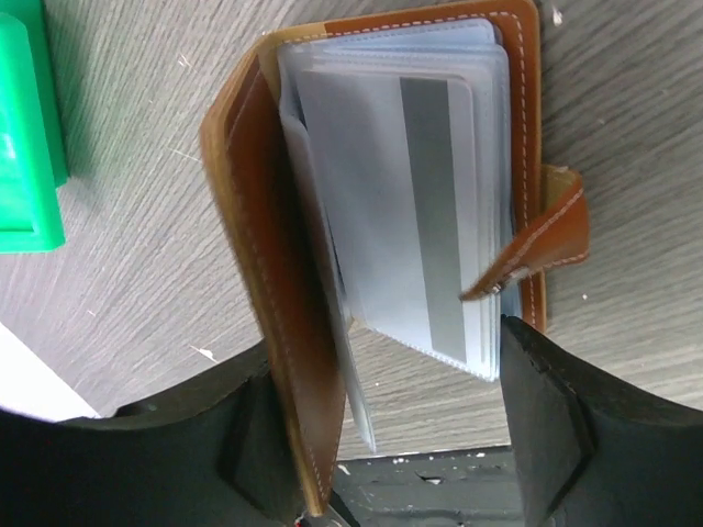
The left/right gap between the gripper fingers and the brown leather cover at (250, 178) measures 30 millimeters to the left.
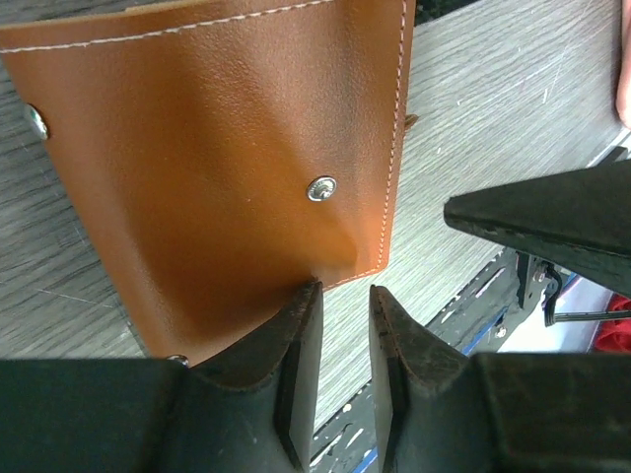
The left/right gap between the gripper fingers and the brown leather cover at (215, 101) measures 25 millimeters to the left.
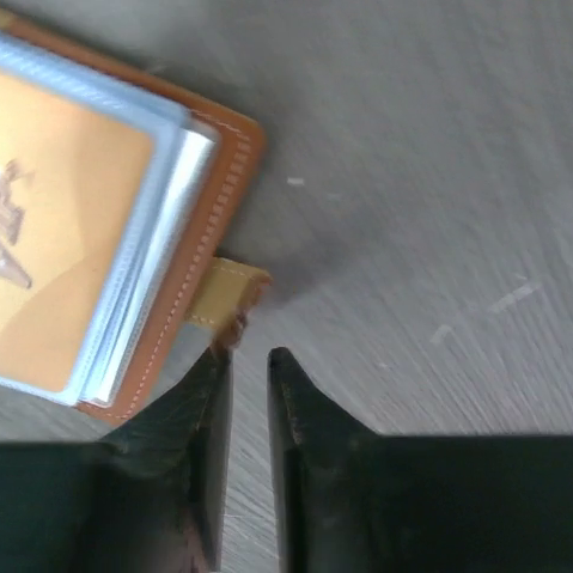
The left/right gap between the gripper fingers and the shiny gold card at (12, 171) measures 51 millimeters to the left.
